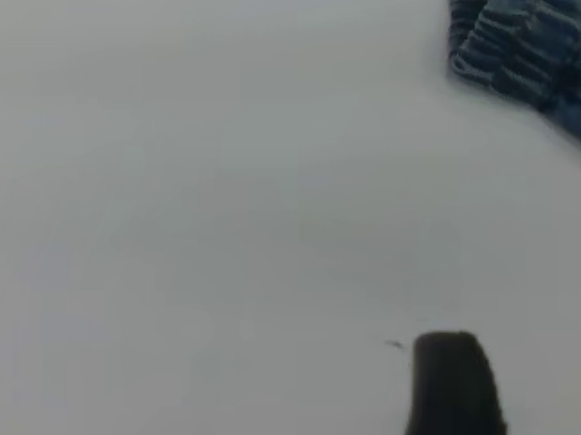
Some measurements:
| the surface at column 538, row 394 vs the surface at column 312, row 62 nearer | the surface at column 538, row 394 |
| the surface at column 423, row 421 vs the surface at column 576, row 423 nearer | the surface at column 423, row 421 |
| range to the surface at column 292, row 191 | 435 mm |
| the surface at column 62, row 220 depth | 432 mm |
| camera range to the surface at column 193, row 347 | 406 mm |
